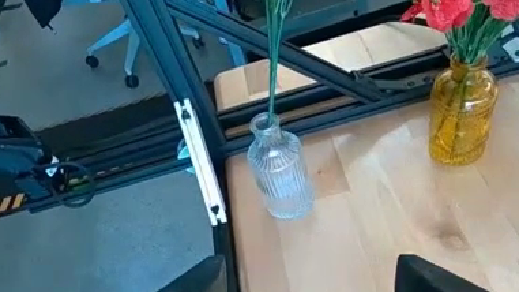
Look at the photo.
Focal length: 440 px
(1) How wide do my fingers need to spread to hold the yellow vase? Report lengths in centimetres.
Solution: 6.0 cm
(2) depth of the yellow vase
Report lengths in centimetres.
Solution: 44.1 cm
